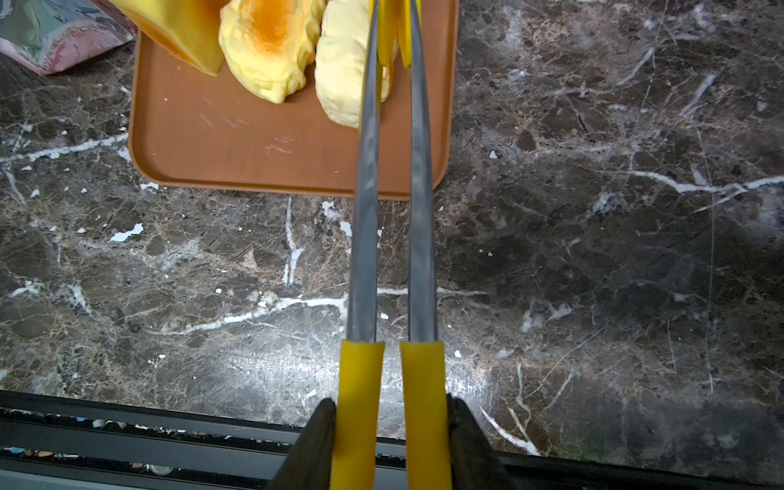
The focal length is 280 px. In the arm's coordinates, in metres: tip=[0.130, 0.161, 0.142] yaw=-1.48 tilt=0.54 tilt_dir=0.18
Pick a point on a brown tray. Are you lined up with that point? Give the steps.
Brown tray: pixel (210, 136)
Where the gripper would land: (390, 409)
Error right in the image ≈ -0.165 m
Error up in the image ≈ 0.155 m
Image right, in the arm's axes = (cos(yaw), sin(yaw)) = (cos(-1.48), sin(-1.48)) = (0.091, -0.996)
Image up, in the arm's axes = (-sin(yaw), cos(yaw)) = (0.996, 0.091)
Move = error right × image right + error up × image up = -0.165 × (0.091, -0.996) + 0.155 × (0.996, 0.091) = (0.139, 0.178) m
Target = tip + move = (0.130, 0.161) + (0.139, 0.178) = (0.269, 0.339) m
Length of the move = √(0.139² + 0.178²) = 0.226 m
Lined up (within 0.02 m)? 0.226 ≥ 0.02, so no
